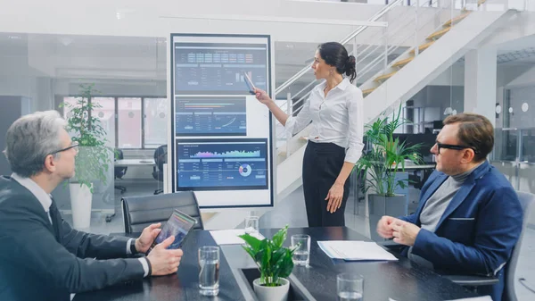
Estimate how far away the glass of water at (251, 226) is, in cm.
214.1
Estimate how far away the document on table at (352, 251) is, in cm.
190.4
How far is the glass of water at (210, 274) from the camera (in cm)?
144.1
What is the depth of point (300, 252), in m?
1.736
